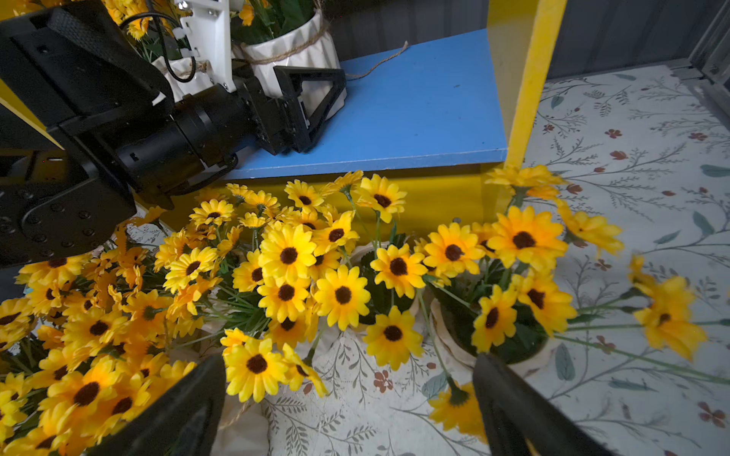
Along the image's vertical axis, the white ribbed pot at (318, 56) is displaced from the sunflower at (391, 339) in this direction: up.
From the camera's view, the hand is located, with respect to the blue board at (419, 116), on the left.
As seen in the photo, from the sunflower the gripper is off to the left.
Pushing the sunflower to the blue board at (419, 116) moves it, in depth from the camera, farther
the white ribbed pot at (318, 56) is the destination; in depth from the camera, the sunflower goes farther
